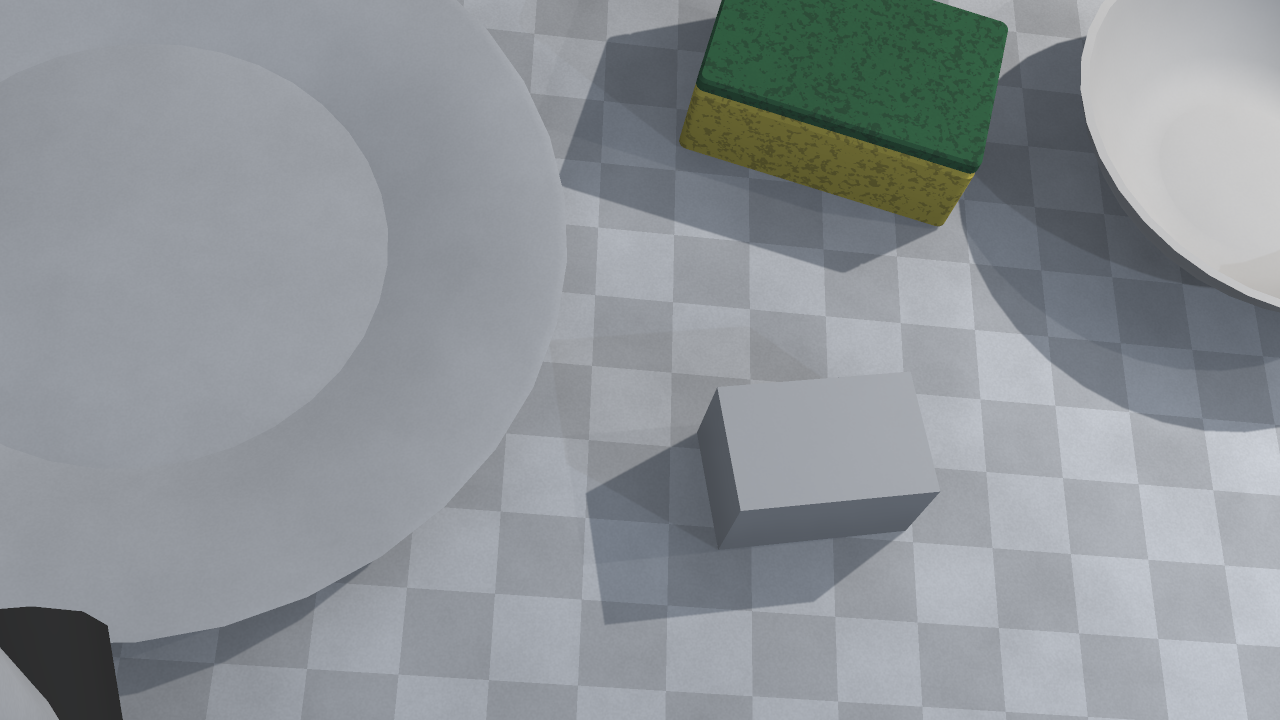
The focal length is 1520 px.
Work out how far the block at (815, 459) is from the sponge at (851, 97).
12.2 centimetres.
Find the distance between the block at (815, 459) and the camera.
42.5 centimetres.
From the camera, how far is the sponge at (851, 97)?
47.5 centimetres.
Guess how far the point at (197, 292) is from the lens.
45.2 centimetres.
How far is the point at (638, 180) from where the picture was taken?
49.7 centimetres.
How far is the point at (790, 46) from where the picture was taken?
48.0 centimetres.
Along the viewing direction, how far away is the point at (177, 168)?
47.0 centimetres.
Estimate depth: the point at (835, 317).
48.5 centimetres.
